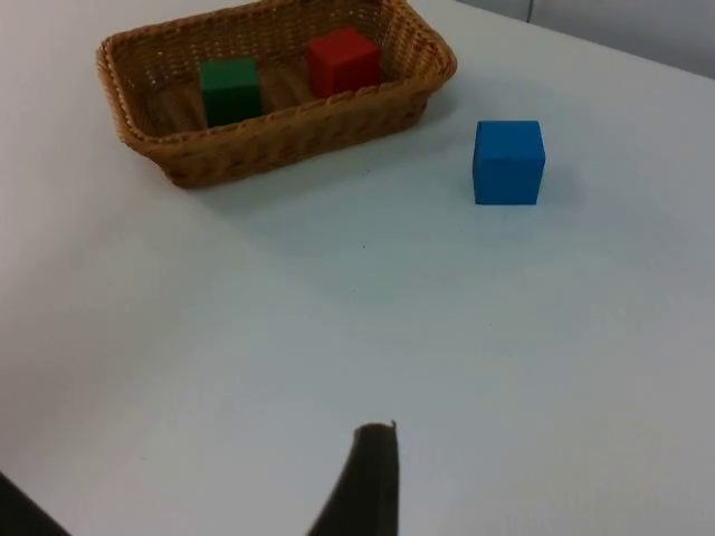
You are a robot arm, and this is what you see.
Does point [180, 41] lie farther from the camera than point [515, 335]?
yes
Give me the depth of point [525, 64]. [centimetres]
69.9 cm
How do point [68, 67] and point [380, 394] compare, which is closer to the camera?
point [380, 394]
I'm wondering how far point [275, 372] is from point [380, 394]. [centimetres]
7.3 cm
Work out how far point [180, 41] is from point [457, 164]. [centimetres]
28.9 cm
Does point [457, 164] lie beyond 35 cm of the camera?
yes
